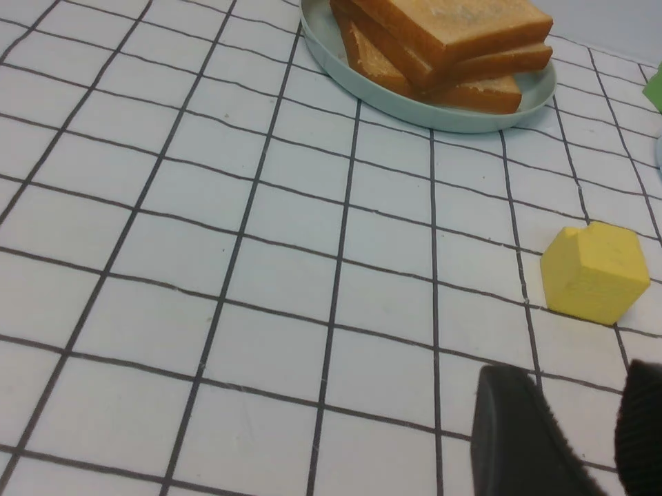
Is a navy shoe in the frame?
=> no
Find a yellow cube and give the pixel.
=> column 592, row 272
